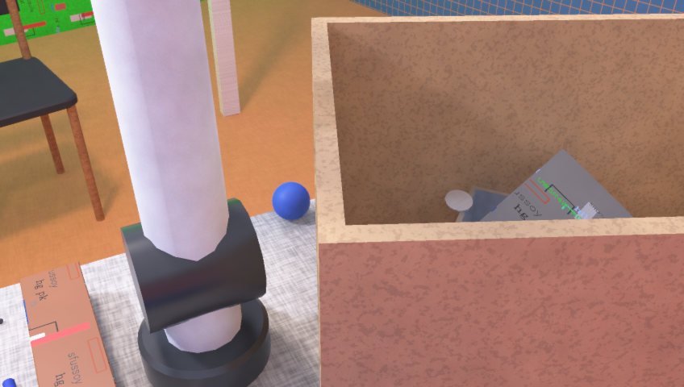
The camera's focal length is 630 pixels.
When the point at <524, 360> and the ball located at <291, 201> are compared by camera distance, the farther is the ball located at <291, 201>.
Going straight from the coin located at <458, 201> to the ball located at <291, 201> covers 16.9 cm.
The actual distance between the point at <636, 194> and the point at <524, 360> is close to 37.3 cm.
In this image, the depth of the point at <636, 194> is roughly 63.8 cm.
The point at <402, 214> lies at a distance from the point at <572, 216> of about 17.8 cm.
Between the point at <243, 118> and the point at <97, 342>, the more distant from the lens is the point at <243, 118>.
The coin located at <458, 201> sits 57.2 cm from the camera.
